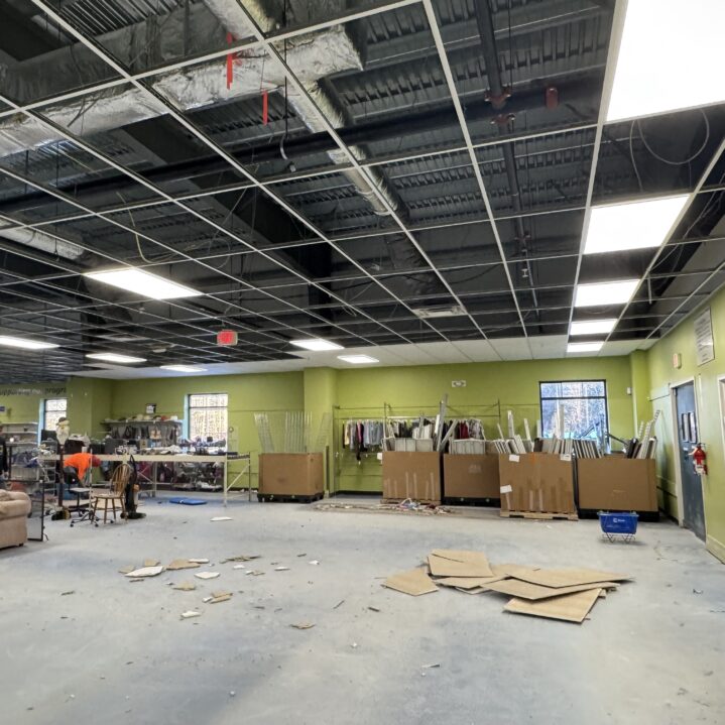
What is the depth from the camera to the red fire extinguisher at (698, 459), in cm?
622.3
